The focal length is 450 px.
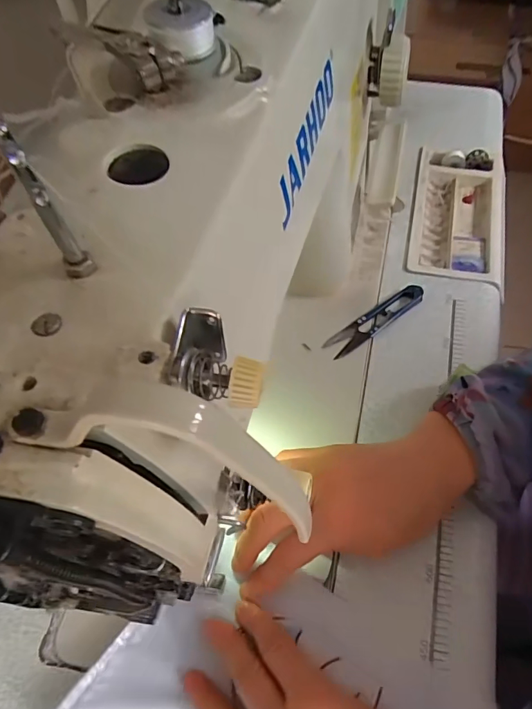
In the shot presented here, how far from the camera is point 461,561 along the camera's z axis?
0.272 m

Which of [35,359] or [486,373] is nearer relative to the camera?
[35,359]

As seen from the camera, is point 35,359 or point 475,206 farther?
point 475,206

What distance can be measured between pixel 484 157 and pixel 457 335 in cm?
24.0

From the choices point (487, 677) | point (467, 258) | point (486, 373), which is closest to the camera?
point (487, 677)

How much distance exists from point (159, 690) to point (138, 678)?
0.049ft

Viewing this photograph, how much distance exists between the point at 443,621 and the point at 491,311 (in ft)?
0.902

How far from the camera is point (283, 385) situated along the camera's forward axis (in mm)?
387

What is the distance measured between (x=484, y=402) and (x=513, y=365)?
0.196 ft

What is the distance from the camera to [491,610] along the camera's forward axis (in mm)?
249

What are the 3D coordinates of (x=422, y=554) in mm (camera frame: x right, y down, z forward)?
(113, 145, 281)

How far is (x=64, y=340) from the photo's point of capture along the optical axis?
140 millimetres

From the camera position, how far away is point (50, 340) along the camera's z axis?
0.140m

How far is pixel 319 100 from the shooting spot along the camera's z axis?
257 mm

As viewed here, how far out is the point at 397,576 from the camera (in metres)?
0.276

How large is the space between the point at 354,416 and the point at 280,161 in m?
0.214

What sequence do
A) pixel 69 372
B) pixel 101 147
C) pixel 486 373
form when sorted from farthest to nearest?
pixel 486 373, pixel 101 147, pixel 69 372

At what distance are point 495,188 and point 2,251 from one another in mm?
490

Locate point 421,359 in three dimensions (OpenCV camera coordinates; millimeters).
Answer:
(138, 10, 380)

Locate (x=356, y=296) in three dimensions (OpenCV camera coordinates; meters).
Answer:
(0.089, -0.044, 0.427)

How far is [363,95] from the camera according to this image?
39.4 cm

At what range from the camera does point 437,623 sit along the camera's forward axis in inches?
9.91

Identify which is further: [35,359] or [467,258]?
[467,258]
